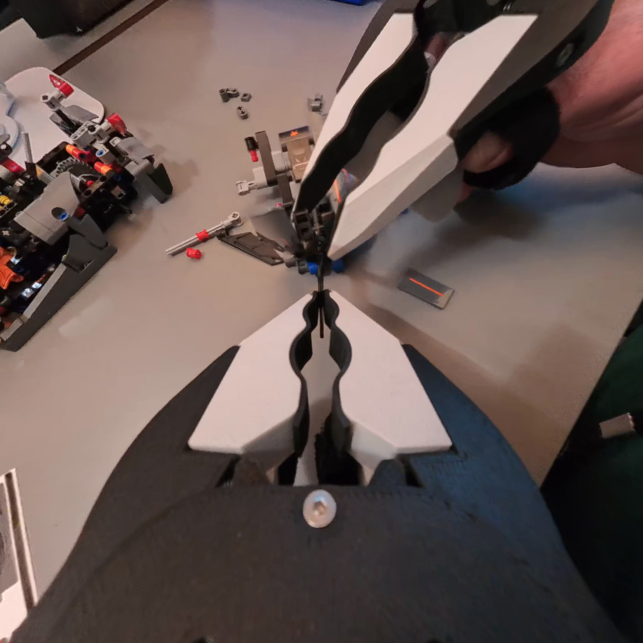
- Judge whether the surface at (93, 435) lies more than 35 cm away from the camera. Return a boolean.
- False
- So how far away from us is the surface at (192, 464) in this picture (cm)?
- It's about 6.0 cm away.
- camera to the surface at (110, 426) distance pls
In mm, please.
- Roughly 171 mm.
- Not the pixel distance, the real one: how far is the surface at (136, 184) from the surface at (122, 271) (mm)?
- Best guess: 88 mm.
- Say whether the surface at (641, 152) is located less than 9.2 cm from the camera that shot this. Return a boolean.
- False
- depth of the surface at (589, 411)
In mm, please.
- Depth: 150 mm.
